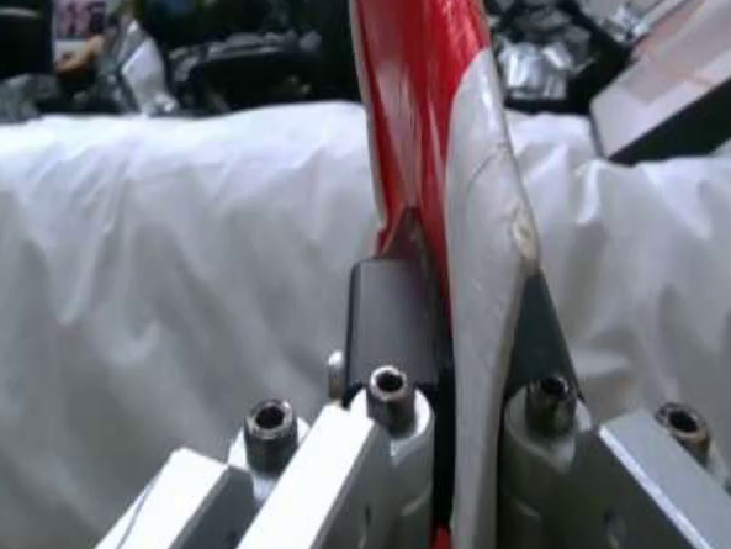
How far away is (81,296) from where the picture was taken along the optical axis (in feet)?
1.331

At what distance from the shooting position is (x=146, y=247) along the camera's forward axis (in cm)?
39.6

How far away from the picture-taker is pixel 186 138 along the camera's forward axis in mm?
404

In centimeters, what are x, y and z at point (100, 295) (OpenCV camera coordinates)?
(-17.5, 1.0, 40.2)

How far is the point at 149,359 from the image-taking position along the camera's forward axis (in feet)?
1.276

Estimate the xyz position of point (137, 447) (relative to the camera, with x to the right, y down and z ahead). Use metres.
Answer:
(-0.146, 0.083, 0.392)

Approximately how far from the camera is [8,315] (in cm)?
42.1

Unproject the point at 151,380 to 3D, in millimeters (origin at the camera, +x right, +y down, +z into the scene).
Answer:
(-137, 50, 388)

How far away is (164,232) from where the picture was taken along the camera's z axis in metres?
0.393

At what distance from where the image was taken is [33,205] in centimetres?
41.8

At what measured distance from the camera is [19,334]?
0.417m

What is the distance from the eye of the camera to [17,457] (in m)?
0.413
